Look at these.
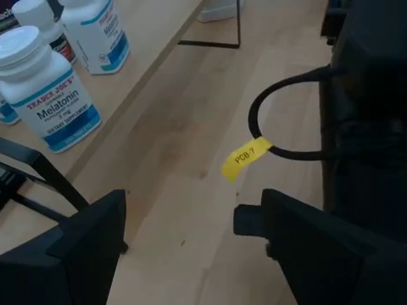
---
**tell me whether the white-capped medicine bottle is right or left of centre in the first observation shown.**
left

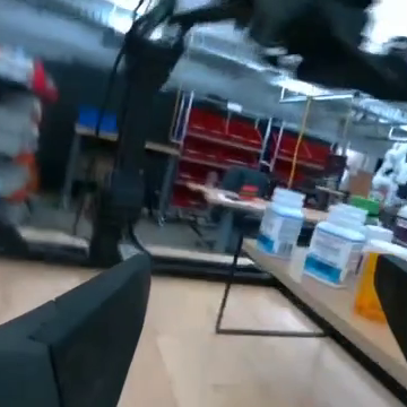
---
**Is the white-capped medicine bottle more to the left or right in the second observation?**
right

